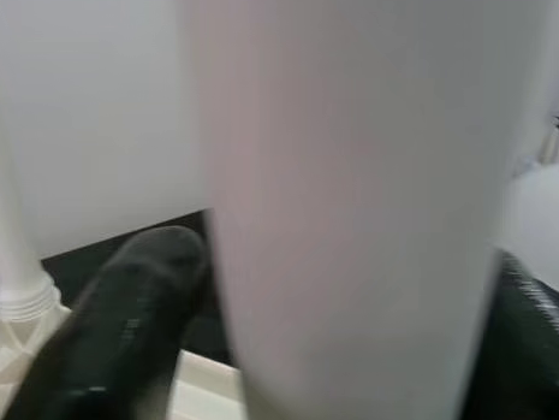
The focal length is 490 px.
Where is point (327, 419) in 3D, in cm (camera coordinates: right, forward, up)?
(0.6, 6.3, -2.7)

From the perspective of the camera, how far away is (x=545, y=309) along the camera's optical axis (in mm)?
65

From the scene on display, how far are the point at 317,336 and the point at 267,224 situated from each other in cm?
1.5

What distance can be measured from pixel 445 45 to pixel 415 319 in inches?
1.20

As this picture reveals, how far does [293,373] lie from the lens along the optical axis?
6.1cm

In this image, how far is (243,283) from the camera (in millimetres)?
61

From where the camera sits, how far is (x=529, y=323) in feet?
0.206

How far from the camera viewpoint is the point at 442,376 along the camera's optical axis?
0.063 m

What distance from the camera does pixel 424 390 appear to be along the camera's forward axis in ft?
0.207

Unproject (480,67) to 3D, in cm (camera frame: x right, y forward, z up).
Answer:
(2.1, 5.4, 1.5)

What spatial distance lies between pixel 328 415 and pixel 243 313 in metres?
0.017

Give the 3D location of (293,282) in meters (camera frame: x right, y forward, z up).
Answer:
(0.002, 0.057, -0.008)

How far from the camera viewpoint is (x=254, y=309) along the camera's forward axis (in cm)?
6.1

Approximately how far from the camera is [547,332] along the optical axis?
6.2cm

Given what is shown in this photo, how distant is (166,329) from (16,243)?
0.375 meters

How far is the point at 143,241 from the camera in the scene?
8.2cm

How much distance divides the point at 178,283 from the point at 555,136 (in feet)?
3.396
